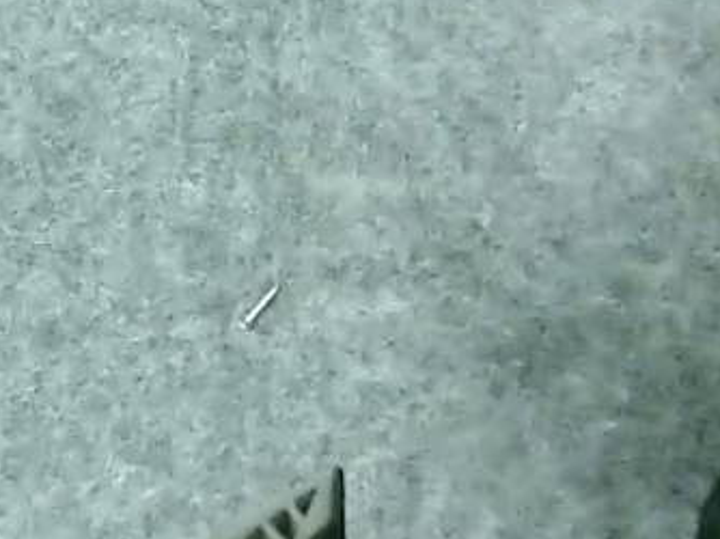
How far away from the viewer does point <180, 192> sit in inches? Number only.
7.0
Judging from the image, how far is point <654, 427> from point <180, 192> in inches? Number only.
3.6
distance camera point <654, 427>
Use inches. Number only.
6.1
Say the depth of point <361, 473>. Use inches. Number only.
6.5
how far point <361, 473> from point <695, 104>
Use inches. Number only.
3.3
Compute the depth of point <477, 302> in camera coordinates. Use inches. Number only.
6.5
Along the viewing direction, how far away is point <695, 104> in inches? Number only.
6.3
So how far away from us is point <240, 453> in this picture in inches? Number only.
6.7
